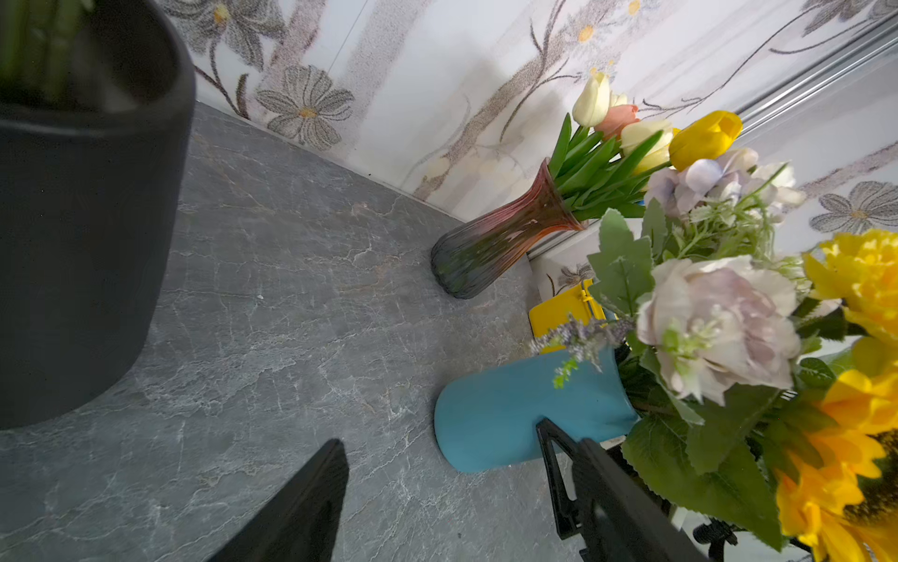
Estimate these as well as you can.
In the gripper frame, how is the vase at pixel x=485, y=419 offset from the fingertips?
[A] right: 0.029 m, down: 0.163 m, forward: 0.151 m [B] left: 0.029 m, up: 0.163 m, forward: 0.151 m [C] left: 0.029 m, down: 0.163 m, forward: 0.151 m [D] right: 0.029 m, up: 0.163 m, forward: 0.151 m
[A]
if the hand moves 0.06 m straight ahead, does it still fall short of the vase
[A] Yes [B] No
[A]
